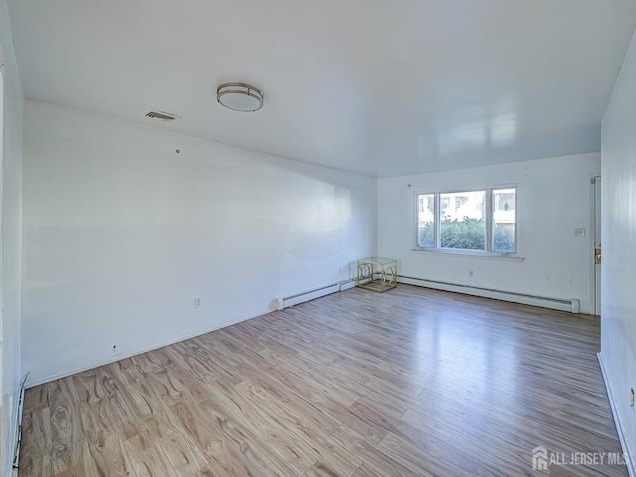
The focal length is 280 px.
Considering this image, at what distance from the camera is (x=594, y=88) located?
2043mm

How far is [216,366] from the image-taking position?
2.68 meters

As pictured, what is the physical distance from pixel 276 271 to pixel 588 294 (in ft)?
15.1

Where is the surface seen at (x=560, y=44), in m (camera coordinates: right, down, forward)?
(1.35, -1.08, 1.53)

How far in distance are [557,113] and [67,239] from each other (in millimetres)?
4578

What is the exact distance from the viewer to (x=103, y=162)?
2.63 metres

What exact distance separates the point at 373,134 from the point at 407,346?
241 cm

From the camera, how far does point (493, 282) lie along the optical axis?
4.84 metres

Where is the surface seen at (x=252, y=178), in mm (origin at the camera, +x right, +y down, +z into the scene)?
(-916, -843, 3864)

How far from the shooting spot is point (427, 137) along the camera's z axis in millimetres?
3227

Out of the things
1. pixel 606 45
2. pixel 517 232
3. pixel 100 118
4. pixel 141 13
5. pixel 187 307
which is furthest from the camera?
pixel 517 232

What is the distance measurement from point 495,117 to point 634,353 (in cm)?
212

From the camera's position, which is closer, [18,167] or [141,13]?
[141,13]

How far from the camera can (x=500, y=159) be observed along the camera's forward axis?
438cm

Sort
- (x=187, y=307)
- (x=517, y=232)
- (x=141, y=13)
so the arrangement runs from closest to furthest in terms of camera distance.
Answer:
(x=141, y=13) → (x=187, y=307) → (x=517, y=232)

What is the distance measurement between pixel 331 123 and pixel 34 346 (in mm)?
3304

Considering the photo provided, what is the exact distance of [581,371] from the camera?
2.51 metres

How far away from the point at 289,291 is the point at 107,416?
107 inches

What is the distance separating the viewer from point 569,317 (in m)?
3.88

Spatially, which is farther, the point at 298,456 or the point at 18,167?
the point at 18,167

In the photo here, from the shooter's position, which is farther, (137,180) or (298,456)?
(137,180)

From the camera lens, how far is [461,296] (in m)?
4.98

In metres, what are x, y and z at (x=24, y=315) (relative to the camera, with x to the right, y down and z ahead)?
(-2.39, 0.63, 2.25)
